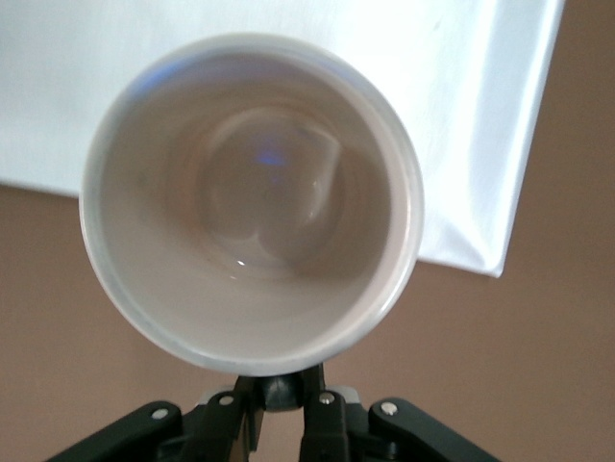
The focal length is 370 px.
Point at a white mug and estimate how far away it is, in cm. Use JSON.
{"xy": [251, 204], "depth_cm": 18.8}
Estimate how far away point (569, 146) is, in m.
0.260
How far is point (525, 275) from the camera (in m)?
0.265
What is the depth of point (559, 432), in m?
0.282
